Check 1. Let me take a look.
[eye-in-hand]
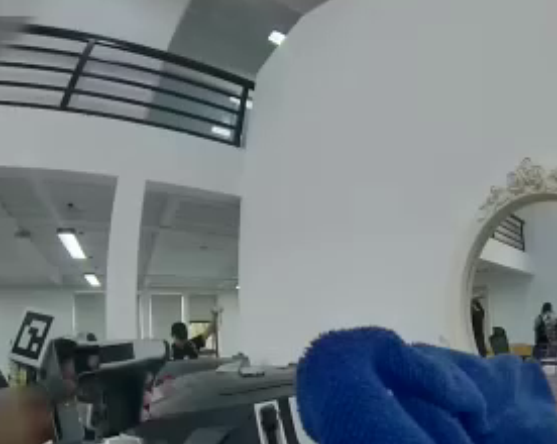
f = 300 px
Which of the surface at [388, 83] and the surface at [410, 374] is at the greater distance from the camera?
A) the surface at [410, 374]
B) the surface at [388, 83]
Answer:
B)
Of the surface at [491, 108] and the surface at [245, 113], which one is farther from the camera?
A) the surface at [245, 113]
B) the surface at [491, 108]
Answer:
A)
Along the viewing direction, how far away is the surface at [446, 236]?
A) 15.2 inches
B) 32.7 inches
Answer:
B)
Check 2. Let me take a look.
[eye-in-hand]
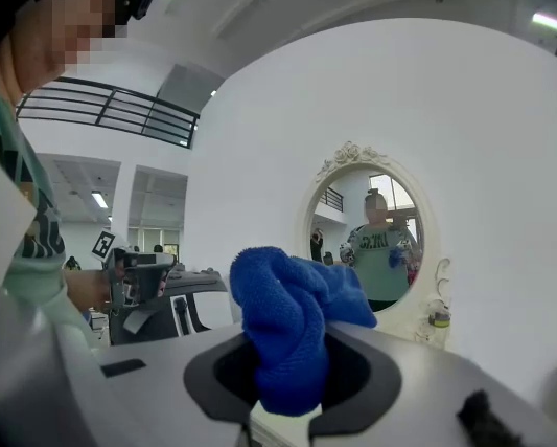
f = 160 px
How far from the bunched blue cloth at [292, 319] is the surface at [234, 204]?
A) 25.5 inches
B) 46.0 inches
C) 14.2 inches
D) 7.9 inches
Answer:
B)
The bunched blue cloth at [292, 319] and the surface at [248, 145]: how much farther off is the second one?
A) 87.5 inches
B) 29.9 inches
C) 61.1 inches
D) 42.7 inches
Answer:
D)
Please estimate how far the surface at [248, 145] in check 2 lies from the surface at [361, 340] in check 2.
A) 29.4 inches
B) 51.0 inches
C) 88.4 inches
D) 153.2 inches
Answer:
B)
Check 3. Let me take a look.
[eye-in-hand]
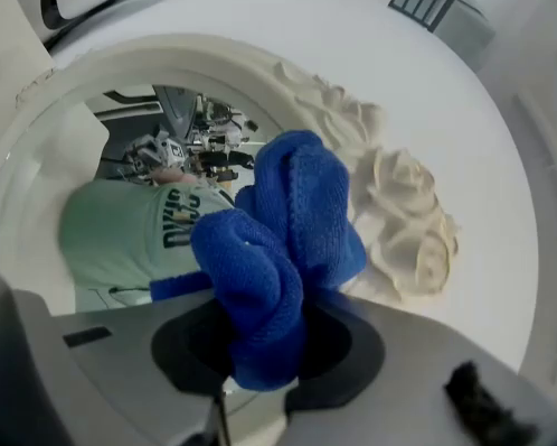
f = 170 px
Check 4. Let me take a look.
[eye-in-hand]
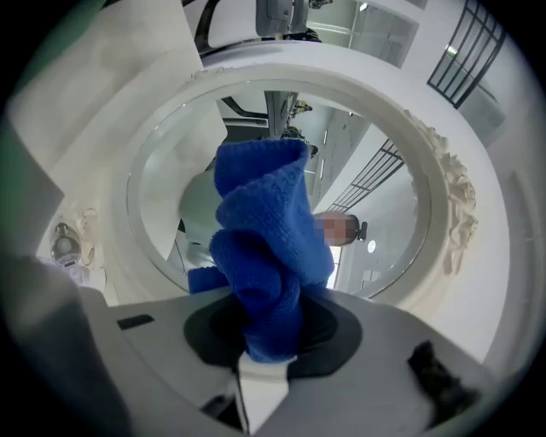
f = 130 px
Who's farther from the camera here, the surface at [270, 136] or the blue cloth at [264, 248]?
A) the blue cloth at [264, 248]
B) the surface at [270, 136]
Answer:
B)
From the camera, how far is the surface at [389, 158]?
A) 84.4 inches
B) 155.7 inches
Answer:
A)
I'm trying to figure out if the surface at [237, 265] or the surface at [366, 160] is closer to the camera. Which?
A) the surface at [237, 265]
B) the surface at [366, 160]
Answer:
A)
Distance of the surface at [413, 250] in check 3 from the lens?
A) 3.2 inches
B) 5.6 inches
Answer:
A)
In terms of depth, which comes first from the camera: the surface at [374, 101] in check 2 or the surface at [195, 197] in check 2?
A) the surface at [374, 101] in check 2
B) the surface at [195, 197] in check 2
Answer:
A)
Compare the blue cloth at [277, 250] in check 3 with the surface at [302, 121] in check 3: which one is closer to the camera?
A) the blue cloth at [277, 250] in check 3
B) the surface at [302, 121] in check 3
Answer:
A)
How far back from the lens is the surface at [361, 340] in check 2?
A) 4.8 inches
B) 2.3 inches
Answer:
B)
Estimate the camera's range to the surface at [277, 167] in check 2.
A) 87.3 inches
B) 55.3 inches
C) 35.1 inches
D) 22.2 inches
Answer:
C)
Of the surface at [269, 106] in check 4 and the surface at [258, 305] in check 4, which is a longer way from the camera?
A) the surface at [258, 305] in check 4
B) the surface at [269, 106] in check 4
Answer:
B)
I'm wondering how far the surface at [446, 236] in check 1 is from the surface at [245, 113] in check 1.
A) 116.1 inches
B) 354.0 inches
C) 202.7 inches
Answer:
A)
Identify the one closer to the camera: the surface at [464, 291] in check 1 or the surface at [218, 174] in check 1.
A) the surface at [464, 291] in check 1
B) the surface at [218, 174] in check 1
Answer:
A)
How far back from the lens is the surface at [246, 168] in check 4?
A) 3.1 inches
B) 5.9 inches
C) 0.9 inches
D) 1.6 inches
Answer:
A)
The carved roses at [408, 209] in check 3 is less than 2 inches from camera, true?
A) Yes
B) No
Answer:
B)
